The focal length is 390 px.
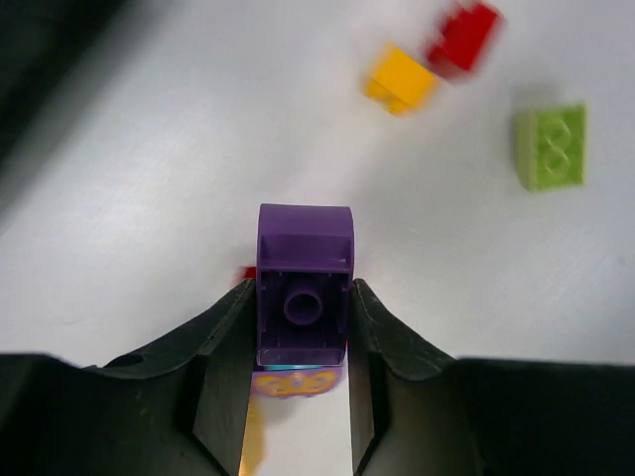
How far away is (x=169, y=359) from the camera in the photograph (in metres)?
0.074

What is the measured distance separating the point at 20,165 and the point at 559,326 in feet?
1.179

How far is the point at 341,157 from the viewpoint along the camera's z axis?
0.750 feet

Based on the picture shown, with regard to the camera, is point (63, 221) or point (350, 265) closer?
point (350, 265)

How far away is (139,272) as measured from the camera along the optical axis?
0.794 feet

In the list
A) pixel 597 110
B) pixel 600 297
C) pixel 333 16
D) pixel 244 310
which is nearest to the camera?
pixel 244 310

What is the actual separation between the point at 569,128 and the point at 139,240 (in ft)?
0.838

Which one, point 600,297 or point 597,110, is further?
point 600,297

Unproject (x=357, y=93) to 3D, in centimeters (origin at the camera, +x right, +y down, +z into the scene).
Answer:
(2.5, -8.5, 21.9)

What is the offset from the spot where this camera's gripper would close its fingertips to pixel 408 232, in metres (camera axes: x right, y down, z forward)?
(0.065, -0.024, 0.094)

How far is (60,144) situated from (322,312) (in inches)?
7.42

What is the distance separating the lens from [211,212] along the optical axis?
9.21 inches

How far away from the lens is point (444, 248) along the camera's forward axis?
0.248m

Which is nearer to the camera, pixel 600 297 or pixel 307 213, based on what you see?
pixel 307 213

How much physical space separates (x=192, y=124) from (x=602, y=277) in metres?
0.282

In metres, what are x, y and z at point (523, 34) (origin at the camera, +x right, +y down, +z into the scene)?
(0.118, -0.118, 0.215)

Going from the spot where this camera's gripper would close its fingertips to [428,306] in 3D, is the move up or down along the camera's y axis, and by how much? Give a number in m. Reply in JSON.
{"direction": "down", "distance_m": 0.025}

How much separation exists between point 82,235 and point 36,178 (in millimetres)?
41

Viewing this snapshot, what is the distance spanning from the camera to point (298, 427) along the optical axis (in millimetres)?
282

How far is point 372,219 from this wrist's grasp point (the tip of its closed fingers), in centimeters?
10.5

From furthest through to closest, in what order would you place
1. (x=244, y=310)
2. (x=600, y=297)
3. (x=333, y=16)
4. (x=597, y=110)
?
(x=600, y=297), (x=597, y=110), (x=333, y=16), (x=244, y=310)

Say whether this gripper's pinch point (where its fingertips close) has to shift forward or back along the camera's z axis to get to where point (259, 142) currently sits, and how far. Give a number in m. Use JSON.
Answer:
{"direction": "forward", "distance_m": 0.074}

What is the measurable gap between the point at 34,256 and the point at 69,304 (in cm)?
3.7

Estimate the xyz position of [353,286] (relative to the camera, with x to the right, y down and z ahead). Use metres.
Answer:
(0.014, 0.014, 0.132)

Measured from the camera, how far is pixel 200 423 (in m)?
0.075

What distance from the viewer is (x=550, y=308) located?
0.265 m

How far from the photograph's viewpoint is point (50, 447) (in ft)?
0.126
